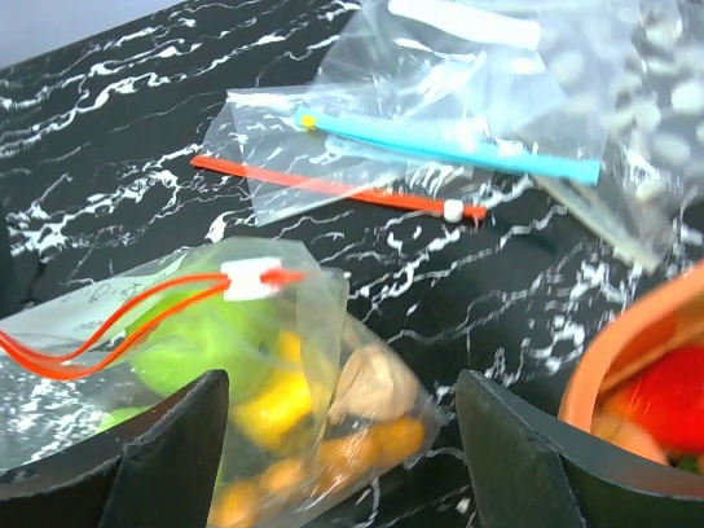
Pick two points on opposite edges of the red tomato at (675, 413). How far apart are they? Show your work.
Actual size ≈ 5.8 cm
Opposite edges: (675, 351), (675, 454)
Apparent size = 454 − 351 = 103 px
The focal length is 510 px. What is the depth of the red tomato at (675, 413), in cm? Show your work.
Distance from the camera = focal length × actual size ÷ apparent size = 510 × 5.8 ÷ 103 = 28.7 cm
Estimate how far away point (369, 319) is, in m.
0.39
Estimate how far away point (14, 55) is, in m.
0.58
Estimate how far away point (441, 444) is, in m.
0.34
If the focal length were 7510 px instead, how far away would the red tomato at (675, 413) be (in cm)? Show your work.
Distance from the camera = focal length × actual size ÷ apparent size = 7510 × 5.8 ÷ 103 = 422.9 cm
